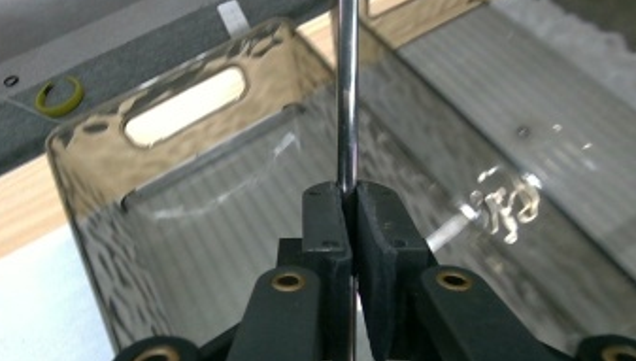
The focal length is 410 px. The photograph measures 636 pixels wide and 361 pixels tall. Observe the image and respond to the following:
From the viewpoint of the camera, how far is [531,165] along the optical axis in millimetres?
267

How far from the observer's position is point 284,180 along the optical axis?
27.8 centimetres

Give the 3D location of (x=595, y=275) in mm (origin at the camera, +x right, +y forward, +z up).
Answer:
(115, 169, -39)

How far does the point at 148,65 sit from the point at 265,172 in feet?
4.152

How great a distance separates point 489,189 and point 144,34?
152.4 cm

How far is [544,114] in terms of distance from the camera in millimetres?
287

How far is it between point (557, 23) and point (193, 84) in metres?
0.264

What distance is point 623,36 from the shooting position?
265 mm

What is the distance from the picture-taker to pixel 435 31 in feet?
1.116

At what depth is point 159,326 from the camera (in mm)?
219

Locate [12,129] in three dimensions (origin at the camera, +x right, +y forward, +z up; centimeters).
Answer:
(-97.1, 128.2, 16.1)

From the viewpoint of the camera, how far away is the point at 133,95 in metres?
0.232

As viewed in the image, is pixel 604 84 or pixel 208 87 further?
pixel 604 84

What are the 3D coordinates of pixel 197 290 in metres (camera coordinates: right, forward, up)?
(-0.073, 0.245, -0.066)

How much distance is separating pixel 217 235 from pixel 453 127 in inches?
6.15

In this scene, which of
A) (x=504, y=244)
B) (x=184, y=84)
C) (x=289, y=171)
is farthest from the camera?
(x=289, y=171)

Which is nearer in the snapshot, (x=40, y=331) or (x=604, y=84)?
(x=40, y=331)

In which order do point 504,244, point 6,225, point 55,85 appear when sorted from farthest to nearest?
point 55,85
point 6,225
point 504,244

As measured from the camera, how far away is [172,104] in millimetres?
253

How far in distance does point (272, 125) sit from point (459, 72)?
148 millimetres

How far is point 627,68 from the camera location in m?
0.273

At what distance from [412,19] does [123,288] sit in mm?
282
